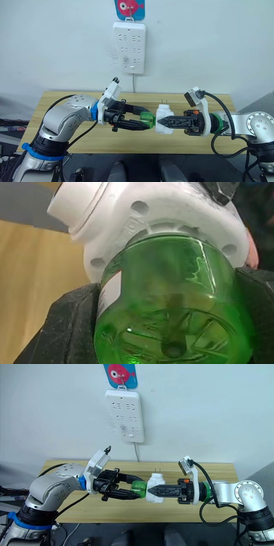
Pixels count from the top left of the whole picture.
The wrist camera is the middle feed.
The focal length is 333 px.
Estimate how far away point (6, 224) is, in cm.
50.5
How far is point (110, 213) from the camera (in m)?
0.110
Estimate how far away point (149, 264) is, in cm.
8.8
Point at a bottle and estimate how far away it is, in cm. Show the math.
Pixel: (168, 318)
Edges: (94, 338), (239, 294)
Apparent size = sqrt((239 - 94)**2 + (338 - 294)**2) = 152 px
Physical size ~ 4.0 cm
Depth = focal length * physical size / apparent size = 333 * 4.0 / 152 = 8.8 cm
